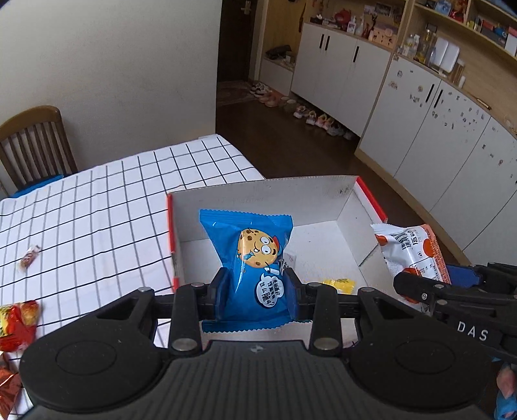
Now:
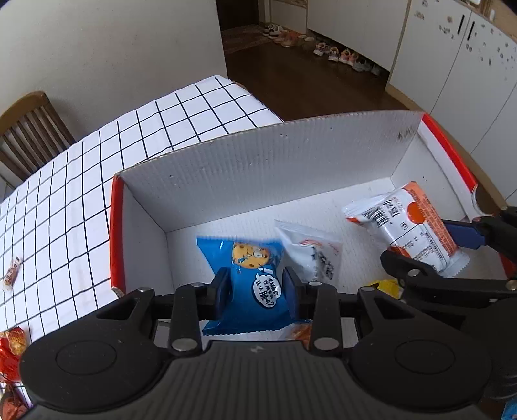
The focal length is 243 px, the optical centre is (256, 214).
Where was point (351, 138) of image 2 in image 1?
[308, 191]
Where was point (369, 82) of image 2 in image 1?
[340, 146]
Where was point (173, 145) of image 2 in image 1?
[185, 184]
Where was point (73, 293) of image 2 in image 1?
[96, 279]
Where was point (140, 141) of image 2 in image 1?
[158, 176]
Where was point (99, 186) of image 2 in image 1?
[124, 204]
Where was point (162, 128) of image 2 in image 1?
[176, 169]
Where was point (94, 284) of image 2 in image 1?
[117, 273]
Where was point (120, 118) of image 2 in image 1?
[140, 154]
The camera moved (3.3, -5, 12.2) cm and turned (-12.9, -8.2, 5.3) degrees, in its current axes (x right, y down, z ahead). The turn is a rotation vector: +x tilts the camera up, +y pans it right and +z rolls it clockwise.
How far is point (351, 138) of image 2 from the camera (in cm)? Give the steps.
Match in image 1: (308, 191)
Lens distortion: too large to triangulate
Estimated depth ≈ 18.7 cm
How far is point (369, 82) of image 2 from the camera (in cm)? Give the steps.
Match in image 1: (340, 146)
Lens distortion: too large to triangulate
Estimated depth ≈ 153.9 cm
